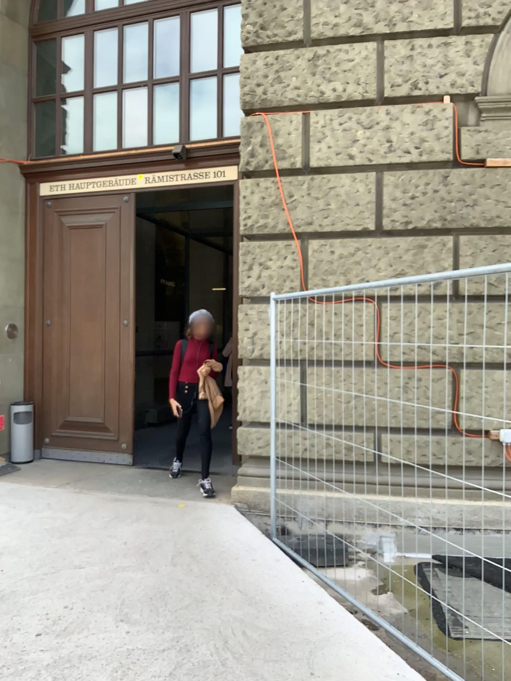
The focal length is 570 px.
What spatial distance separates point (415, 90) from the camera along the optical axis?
14.6ft

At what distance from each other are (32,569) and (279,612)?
5.03ft

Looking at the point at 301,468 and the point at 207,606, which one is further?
the point at 301,468

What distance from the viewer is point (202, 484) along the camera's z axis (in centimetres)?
495

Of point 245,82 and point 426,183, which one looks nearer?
point 426,183

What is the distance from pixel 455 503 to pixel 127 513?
8.15 ft

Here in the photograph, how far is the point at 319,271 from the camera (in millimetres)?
4512

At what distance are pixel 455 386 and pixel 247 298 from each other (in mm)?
1744

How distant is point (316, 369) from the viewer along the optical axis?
4.51 metres

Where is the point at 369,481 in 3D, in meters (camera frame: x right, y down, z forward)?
(0.88, 1.11, 4.43)

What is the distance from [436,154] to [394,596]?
318 centimetres

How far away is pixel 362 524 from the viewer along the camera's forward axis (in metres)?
4.39

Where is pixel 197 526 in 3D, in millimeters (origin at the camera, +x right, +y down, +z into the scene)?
(-427, 1348, 4090)

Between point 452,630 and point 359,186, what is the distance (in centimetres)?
311

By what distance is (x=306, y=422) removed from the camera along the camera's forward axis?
179 inches

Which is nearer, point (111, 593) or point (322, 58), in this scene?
point (111, 593)

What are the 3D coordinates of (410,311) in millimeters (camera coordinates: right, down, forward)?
(1153, -205, 4297)

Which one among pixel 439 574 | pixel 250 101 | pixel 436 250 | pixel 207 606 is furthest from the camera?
pixel 250 101

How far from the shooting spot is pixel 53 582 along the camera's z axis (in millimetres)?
3266

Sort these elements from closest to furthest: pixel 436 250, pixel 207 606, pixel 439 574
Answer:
pixel 207 606 < pixel 439 574 < pixel 436 250

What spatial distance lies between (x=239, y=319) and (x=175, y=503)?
61.6 inches

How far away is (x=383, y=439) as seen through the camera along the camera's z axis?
4.42m

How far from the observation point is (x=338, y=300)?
445cm
